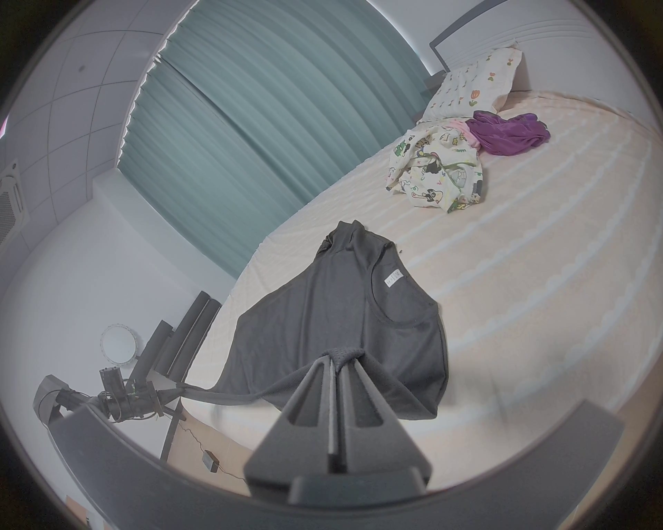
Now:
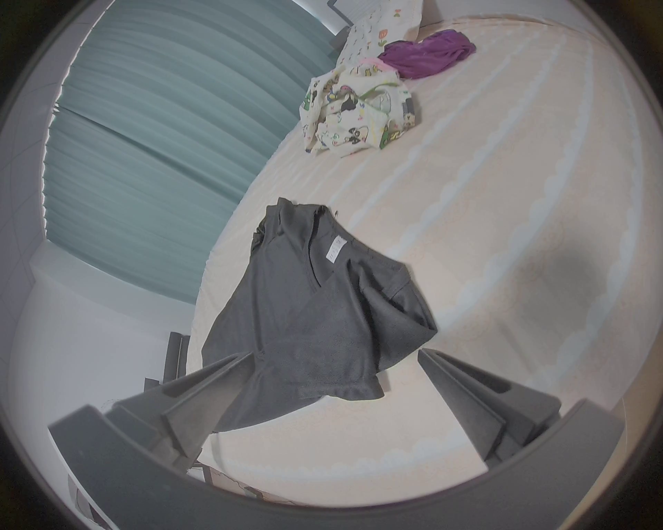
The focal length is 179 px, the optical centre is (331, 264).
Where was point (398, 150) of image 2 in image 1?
[460, 219]
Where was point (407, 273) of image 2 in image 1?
[437, 309]
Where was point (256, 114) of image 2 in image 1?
[343, 130]
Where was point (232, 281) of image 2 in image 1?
[288, 270]
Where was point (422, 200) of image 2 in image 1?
[464, 265]
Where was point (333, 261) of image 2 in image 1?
[389, 286]
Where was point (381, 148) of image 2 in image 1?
[448, 212]
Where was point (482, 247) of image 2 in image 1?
[490, 308]
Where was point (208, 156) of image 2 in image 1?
[291, 154]
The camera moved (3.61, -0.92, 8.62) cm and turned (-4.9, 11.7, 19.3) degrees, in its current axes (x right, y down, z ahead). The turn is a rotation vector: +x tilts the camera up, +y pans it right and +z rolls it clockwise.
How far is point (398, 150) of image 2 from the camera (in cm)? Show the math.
Match in image 1: (460, 219)
Lens distortion: too large to triangulate
Estimated depth: about 21.1 cm
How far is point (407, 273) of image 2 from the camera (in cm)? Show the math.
Match in image 1: (437, 309)
Lens distortion: too large to triangulate
Estimated depth: about 14.2 cm
